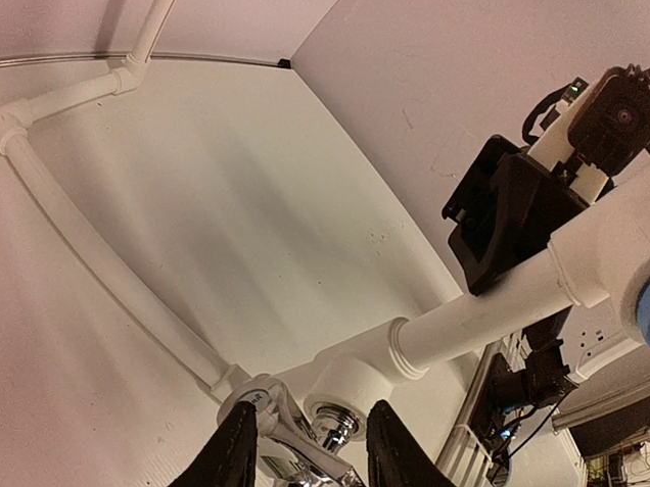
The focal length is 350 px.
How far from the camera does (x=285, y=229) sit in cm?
42.8

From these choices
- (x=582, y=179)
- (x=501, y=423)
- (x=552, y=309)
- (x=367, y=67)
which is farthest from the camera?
(x=367, y=67)

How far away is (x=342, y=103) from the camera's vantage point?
701mm

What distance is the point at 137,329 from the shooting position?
25.5cm

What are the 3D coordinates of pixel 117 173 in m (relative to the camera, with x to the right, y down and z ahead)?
(-0.217, -0.073, 0.314)

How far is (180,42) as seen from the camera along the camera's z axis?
48.7 cm

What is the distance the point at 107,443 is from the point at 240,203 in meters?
0.293

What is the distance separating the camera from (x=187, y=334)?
26.1cm

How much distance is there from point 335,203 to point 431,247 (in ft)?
0.842

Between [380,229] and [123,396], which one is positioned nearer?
[123,396]

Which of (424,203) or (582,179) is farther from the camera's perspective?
(424,203)

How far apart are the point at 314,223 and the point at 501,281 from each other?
0.353 meters

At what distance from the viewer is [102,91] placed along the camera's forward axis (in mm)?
330

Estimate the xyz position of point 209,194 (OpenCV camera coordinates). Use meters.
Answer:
(-0.132, -0.056, 0.379)

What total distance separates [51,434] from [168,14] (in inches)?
16.17

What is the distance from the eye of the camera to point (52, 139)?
27.5cm

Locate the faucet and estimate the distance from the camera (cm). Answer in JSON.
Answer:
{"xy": [335, 432], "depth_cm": 14.0}

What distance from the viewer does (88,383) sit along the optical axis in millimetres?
206
